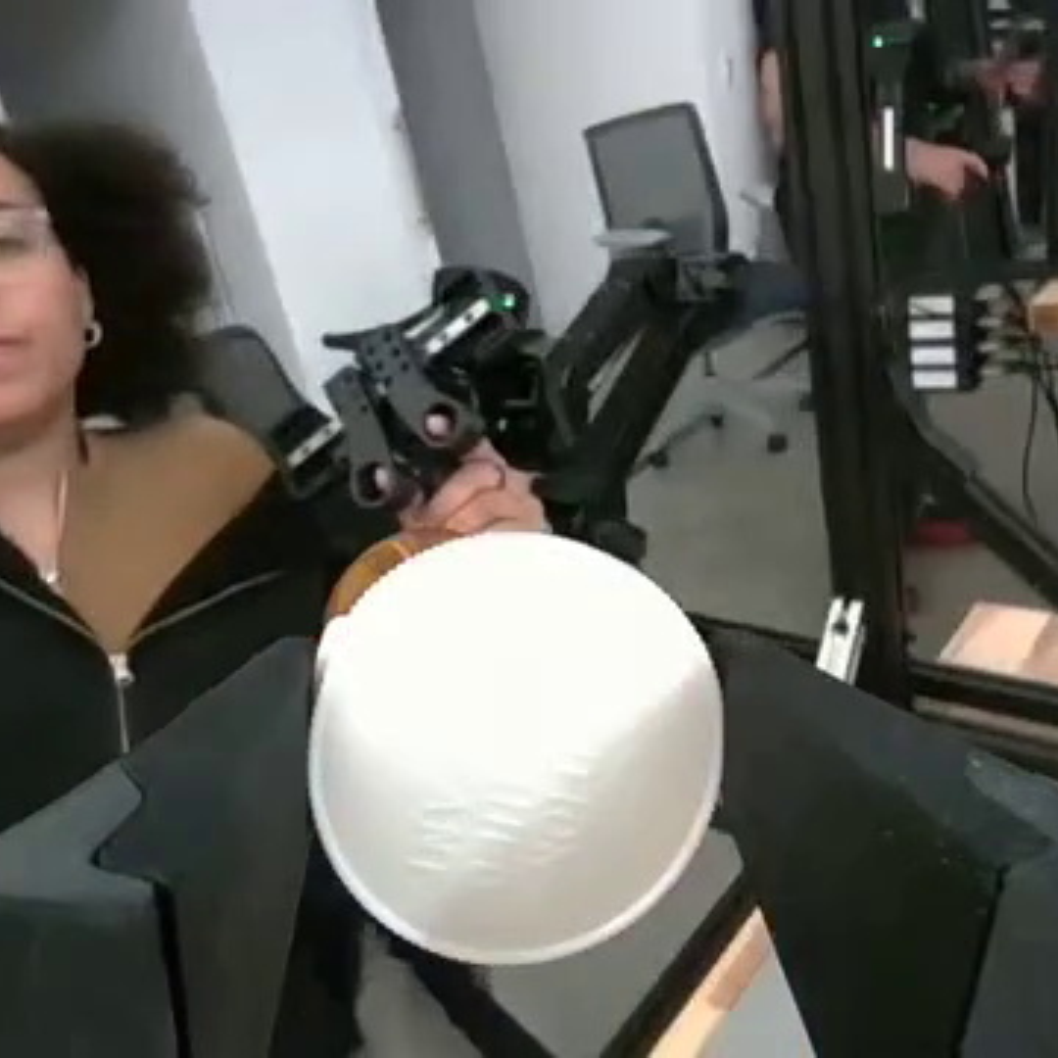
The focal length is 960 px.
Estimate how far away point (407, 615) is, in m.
0.103
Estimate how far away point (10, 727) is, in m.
0.506
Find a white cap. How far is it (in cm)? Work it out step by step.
Location: (515, 736)
Opposite edges: (515, 533), (515, 962)
Size in pixels = 962 - 533 = 429 px
True size ≈ 4.6 cm
Distance from the camera = focal length * true size / size in pixels = 960 * 4.6 / 429 = 10.3 cm
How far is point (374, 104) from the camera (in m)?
3.232
